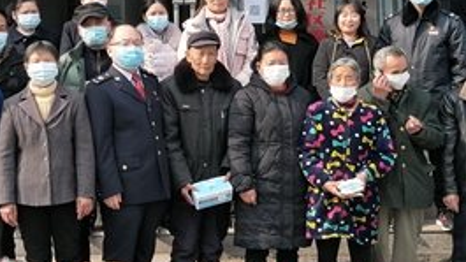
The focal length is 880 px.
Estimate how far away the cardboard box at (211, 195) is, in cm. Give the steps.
Endpoints: (191, 198), (232, 187)
Real size ≈ 21.2 cm
Apparent size = √((232 - 191)² + (198 - 187)²) = 42 px
Distance = focal length × real size / apparent size = 880 × 21.2 / 42 = 444.2 cm
